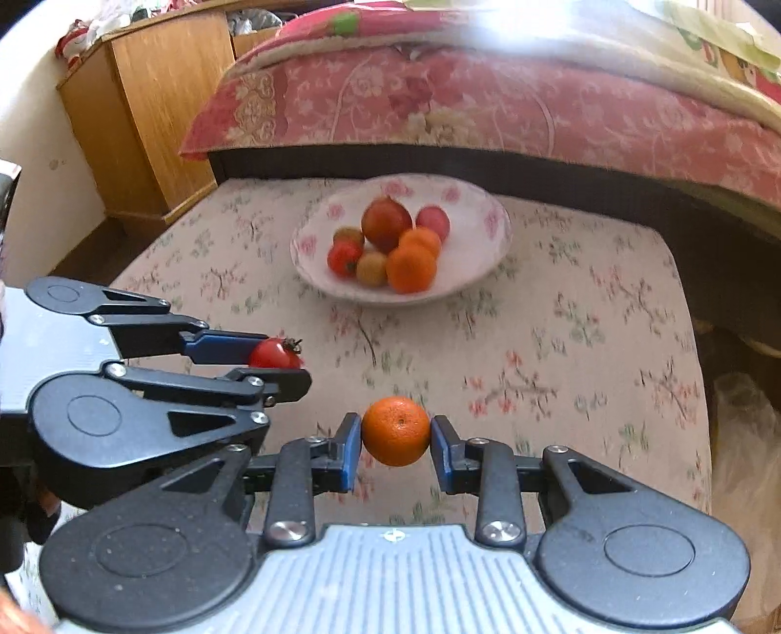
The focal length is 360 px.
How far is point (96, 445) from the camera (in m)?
0.070
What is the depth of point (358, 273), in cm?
26.4
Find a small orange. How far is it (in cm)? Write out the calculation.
Position in the image: (397, 430)
Edge pixels: (396, 395), (396, 466)
Size in pixels = 466 - 395 = 71 px
True size ~ 2.7 cm
Distance from the camera = focal length * true size / size in pixels = 360 * 2.7 / 71 = 13.7 cm
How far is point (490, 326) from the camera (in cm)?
24.6
